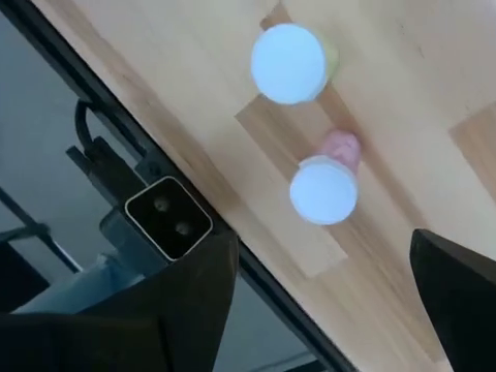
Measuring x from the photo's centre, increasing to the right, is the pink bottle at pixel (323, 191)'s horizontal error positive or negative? Positive.
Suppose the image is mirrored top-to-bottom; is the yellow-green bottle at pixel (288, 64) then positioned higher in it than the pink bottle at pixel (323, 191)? No.
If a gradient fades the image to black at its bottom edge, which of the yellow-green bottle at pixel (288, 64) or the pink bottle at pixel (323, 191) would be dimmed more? The pink bottle.
